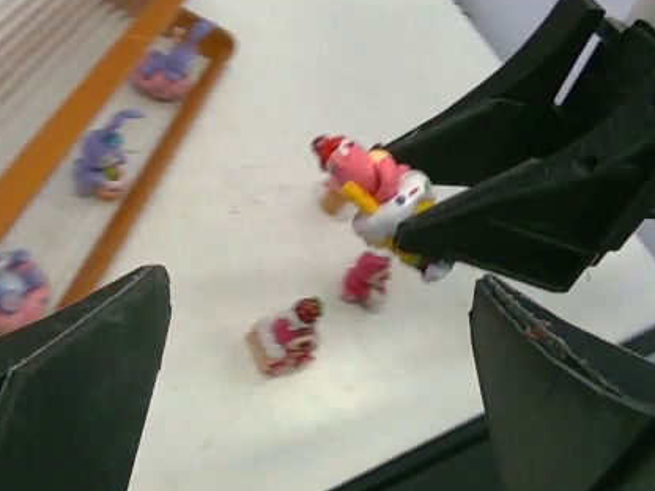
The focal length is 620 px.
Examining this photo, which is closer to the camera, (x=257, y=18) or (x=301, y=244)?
(x=301, y=244)

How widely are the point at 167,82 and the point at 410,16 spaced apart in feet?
1.77

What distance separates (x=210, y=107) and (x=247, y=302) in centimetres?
23.9

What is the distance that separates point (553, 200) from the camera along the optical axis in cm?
24.3

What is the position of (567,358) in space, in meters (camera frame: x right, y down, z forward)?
(0.035, 0.017, 0.091)

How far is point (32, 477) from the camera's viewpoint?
0.09 m

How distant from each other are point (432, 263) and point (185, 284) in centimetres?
31.1

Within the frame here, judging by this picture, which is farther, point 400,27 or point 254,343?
point 400,27

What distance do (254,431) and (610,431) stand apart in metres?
0.44

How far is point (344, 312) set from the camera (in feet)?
1.94

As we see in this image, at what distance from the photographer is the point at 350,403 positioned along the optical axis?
21.14 inches

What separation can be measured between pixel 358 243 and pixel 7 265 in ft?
1.11

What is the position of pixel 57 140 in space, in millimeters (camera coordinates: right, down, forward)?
(-156, -60, 356)

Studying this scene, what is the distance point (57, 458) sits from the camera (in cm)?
9.5

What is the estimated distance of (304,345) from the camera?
0.51m

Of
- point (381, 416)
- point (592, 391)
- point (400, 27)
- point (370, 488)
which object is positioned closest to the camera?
point (592, 391)

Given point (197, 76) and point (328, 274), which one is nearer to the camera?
point (328, 274)

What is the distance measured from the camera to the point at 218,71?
26.88 inches

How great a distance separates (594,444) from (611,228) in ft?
0.64

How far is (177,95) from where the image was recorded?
62.9 cm

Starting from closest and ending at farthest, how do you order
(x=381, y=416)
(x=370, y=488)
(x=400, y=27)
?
1. (x=370, y=488)
2. (x=381, y=416)
3. (x=400, y=27)

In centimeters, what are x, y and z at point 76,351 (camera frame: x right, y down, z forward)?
(-4.0, 1.7, 10.0)

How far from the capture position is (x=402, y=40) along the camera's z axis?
3.108 feet
